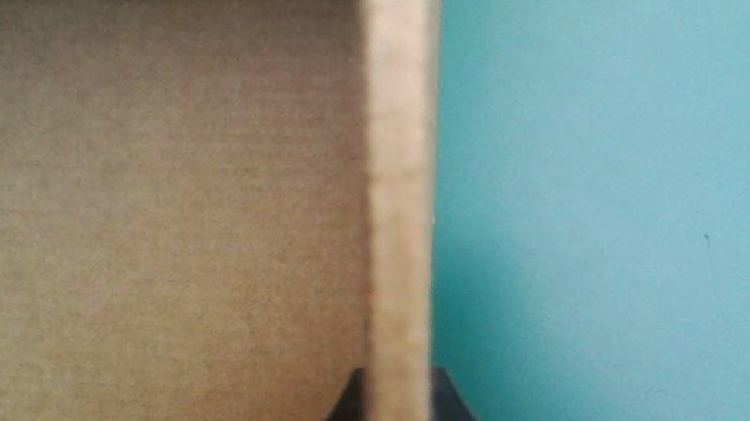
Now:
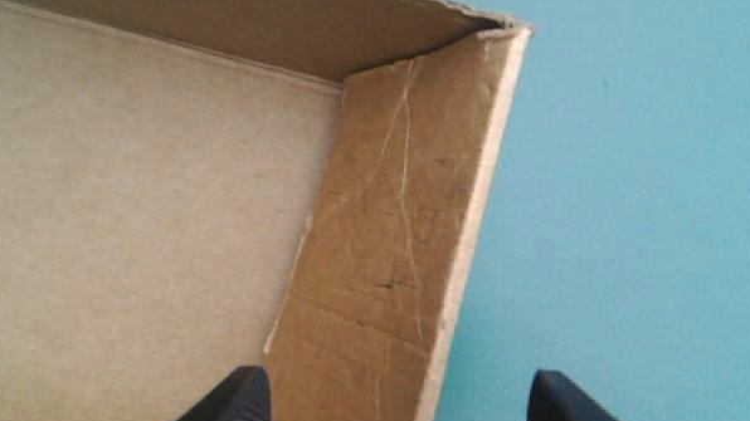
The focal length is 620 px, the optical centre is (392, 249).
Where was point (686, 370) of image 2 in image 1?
out of view
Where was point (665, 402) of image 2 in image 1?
out of view
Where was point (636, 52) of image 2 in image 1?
out of view
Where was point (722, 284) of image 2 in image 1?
out of view
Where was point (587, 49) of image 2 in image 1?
[697, 200]
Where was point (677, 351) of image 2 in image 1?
out of view
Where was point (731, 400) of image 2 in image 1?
out of view
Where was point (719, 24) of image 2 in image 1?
out of view
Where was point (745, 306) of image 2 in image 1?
out of view
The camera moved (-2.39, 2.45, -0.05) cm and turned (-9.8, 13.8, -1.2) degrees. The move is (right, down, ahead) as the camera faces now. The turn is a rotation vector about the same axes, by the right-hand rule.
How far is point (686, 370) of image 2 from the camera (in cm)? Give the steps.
Same point in image 1: out of view, so can't triangulate
Estimated depth ≈ 26.7 cm
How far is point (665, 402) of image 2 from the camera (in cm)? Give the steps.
Same point in image 1: out of view, so can't triangulate
Estimated depth ≈ 26.6 cm
